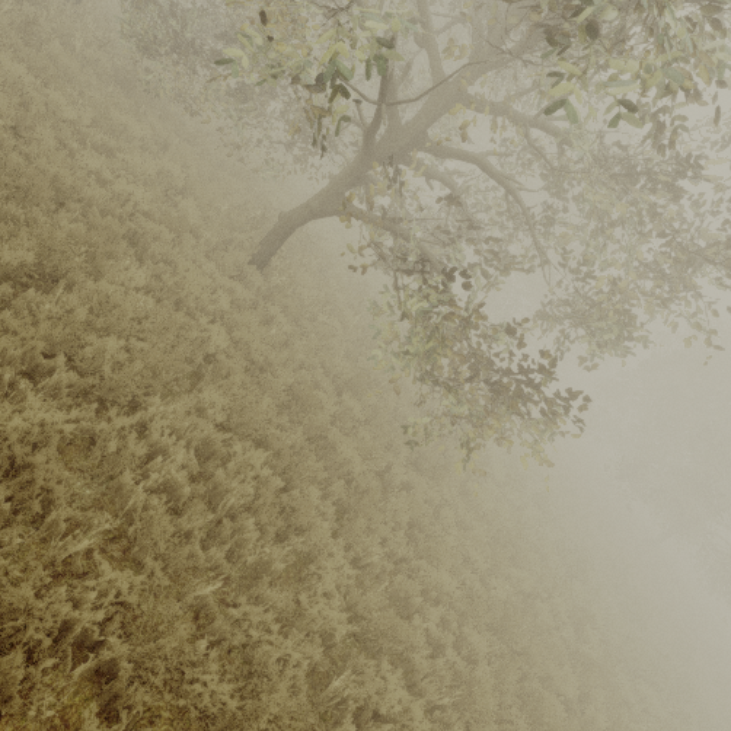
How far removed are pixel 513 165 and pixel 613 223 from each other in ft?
11.6

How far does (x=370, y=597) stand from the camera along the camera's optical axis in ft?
20.1

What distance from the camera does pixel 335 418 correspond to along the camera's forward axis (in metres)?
8.67

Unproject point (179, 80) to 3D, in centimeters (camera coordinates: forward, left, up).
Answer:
(1034, 429, 658)

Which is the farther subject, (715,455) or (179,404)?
(715,455)

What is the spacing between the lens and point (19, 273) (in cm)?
524

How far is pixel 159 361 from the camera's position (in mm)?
5672

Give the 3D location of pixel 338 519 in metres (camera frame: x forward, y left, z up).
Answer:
(7.23, 0.43, -2.33)

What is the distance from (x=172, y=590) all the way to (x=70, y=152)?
7290 mm

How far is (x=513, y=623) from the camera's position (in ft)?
27.3

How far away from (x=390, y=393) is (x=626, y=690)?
328 inches

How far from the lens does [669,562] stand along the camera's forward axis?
31633mm

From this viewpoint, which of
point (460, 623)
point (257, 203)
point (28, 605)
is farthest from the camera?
point (257, 203)

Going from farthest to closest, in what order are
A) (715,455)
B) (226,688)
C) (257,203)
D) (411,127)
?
1. (715,455)
2. (257,203)
3. (411,127)
4. (226,688)

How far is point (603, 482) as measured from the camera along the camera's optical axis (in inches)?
1281

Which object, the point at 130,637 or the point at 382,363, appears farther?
the point at 382,363

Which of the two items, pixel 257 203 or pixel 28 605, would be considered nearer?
pixel 28 605

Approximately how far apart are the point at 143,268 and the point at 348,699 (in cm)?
607

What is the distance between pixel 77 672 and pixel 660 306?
1038cm

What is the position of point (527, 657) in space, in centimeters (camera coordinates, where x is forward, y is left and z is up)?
(841, -280, -504)

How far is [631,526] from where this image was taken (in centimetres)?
2810

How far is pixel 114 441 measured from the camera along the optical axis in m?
4.22

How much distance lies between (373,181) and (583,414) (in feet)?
102
